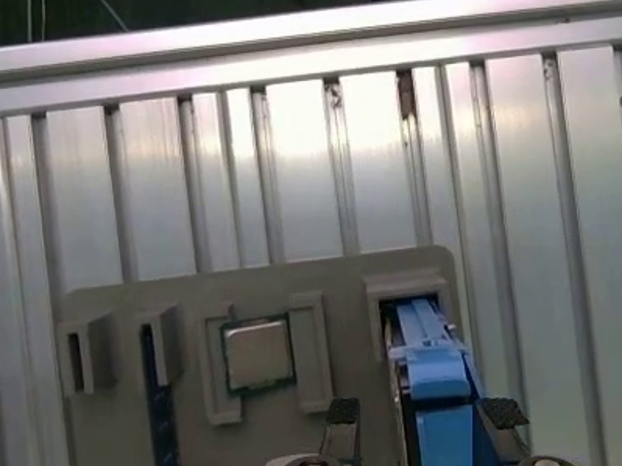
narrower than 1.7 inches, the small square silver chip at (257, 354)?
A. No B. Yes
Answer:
B. Yes
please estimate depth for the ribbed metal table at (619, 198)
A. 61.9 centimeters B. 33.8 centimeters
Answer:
B. 33.8 centimeters
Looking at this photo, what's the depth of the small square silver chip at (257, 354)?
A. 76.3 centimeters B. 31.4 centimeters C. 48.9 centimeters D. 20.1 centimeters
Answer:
B. 31.4 centimeters
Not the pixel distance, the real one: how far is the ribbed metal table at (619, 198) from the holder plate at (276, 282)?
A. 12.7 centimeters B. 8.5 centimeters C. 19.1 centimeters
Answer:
C. 19.1 centimeters
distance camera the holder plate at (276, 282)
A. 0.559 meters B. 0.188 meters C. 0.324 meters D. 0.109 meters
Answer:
C. 0.324 meters
